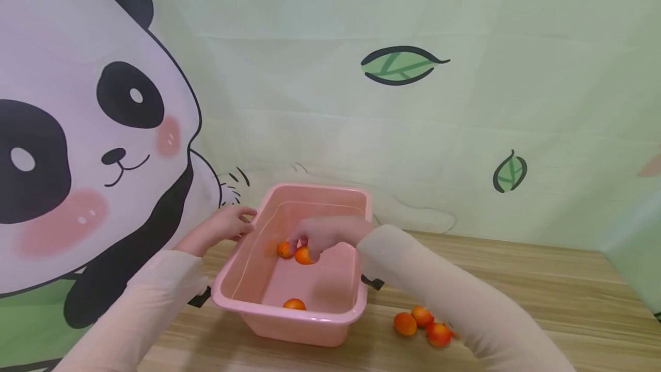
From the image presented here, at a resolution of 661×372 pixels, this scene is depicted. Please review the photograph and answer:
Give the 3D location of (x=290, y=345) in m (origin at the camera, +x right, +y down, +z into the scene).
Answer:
(-0.078, 0.314, 0.475)

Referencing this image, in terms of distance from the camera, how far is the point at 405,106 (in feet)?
1.63

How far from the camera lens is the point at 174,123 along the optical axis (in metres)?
0.53

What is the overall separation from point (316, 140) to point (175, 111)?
28.5 cm

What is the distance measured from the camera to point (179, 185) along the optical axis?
0.57 m

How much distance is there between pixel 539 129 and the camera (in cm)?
47.4

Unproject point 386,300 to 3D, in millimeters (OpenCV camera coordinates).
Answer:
(108, 265, 558)

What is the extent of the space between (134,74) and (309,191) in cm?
38.4

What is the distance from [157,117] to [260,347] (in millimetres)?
489

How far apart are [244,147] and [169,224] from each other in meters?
0.24

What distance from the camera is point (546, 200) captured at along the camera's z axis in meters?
0.58

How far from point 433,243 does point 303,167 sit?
0.39 m

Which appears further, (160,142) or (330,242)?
(160,142)

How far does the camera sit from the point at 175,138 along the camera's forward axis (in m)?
0.54

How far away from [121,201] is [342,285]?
0.45 meters

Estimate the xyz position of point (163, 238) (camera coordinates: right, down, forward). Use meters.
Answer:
(-0.327, 0.111, 0.511)

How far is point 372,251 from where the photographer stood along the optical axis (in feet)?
1.03

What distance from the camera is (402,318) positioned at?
0.49 metres

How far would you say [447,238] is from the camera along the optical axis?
0.69 m
